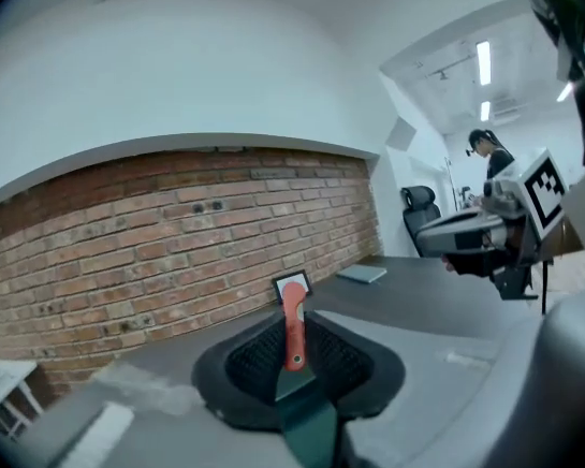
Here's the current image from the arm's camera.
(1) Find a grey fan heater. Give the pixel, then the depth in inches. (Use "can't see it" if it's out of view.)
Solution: can't see it
